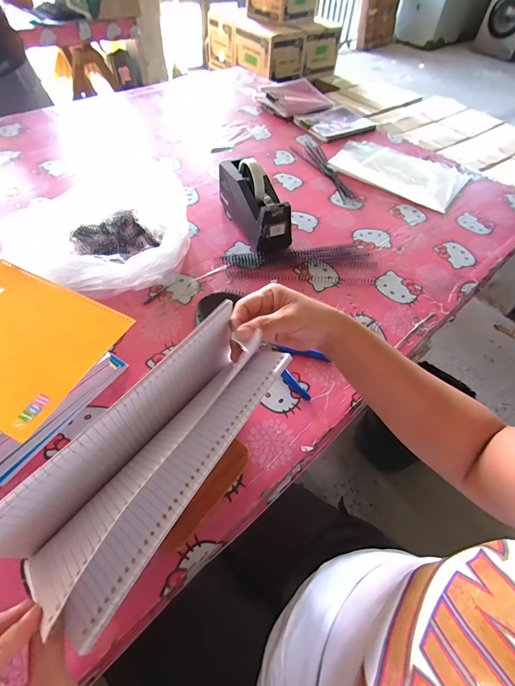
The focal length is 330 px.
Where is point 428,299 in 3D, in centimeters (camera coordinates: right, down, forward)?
(31.5, -8.1, 61.6)

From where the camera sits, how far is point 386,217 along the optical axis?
0.763m

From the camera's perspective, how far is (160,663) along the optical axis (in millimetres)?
397

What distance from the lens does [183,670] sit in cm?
39.7

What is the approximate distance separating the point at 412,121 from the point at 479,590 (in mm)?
2730

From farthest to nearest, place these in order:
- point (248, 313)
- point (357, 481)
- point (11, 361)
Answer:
point (357, 481) → point (11, 361) → point (248, 313)

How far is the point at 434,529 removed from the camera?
45.43 inches

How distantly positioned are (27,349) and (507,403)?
1.734 metres

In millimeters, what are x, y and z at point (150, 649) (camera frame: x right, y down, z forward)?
(-128, 369, 403)

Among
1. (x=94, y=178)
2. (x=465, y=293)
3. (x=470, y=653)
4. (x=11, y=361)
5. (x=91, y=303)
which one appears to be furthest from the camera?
(x=94, y=178)

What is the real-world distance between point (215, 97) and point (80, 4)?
101.9 centimetres

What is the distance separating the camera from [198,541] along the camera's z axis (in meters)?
0.376

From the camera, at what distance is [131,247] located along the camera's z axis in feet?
2.101

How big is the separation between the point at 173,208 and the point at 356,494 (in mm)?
1105

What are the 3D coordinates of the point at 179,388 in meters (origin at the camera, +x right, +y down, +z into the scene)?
(-0.075, 0.044, 0.322)

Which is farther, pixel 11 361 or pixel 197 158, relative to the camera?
pixel 197 158

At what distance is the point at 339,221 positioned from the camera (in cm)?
74.0

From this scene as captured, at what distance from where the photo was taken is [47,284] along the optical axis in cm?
49.3

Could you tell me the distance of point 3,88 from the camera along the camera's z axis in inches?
52.28

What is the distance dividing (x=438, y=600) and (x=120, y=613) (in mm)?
293

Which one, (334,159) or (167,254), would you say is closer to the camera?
(167,254)

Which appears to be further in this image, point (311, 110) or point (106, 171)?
point (311, 110)

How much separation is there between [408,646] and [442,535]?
1.168 meters
